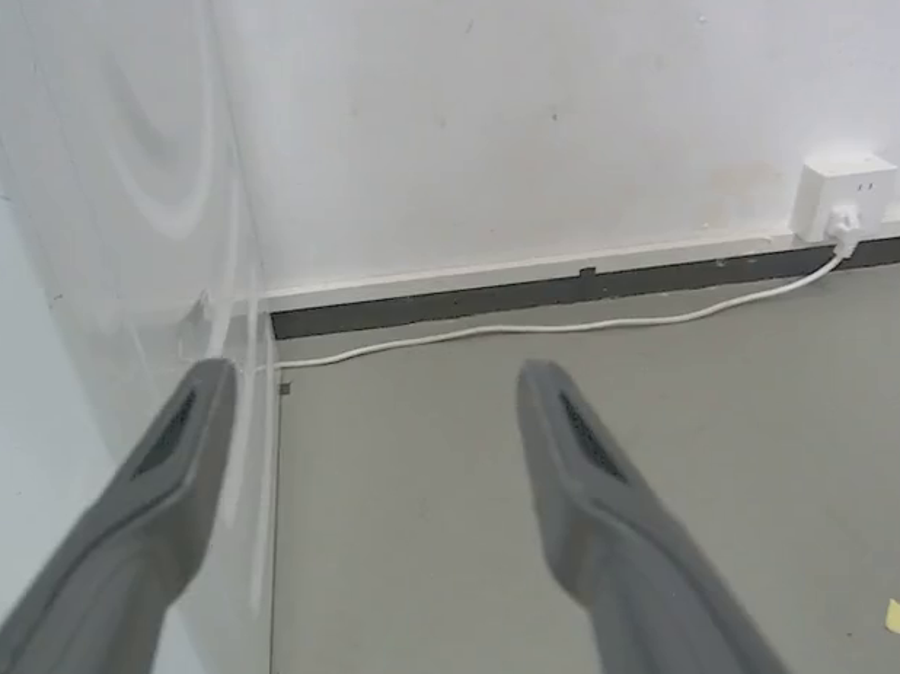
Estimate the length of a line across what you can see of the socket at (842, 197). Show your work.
Physical span ~ 11.0 cm
Edge pixels: (797, 197), (890, 197)
Apparent span = 890 - 797 = 93 px
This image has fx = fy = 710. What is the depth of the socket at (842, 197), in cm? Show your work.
Distance from the camera = focal length * physical span / apparent span = 710 * 11.0 / 93 = 84.0 cm
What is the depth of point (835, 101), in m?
0.770
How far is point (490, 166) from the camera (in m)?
0.783
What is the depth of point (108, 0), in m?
0.336
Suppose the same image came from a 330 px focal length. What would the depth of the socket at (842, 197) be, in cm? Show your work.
Distance from the camera = focal length * physical span / apparent span = 330 * 11.0 / 93 = 39.0 cm
